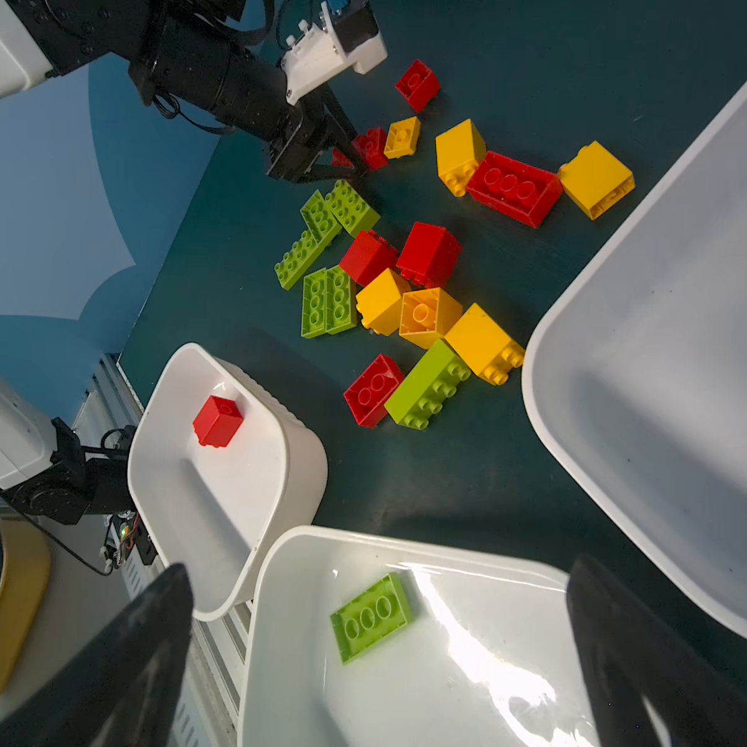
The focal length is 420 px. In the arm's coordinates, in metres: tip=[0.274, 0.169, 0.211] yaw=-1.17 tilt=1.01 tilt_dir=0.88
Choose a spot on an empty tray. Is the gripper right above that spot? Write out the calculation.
Empty tray: at (739, 453)
Going straight down, the gripper lands at: (567, 545)
Error right in the picture ≈ 0.088 m
Error up in the picture ≈ 0.041 m
Picture right, in the arm's axes = (cos(yaw), sin(yaw)) = (cos(-1.17), sin(-1.17)) = (0.390, -0.921)
Picture up, in the arm's axes = (-sin(yaw), cos(yaw)) = (0.921, 0.390)
Move = error right * picture right + error up * picture up = 0.088 * (0.390, -0.921) + 0.041 * (0.921, 0.390) = (0.072, -0.065) m
Goal = tip + move = (0.274, 0.169) + (0.072, -0.065) = (0.346, 0.104) m
Distance to move = sqrt(0.072^2 + (-0.065)^2) = 0.097 m
Lined up (within 0.02 m)? 0.097 >= 0.02, so no
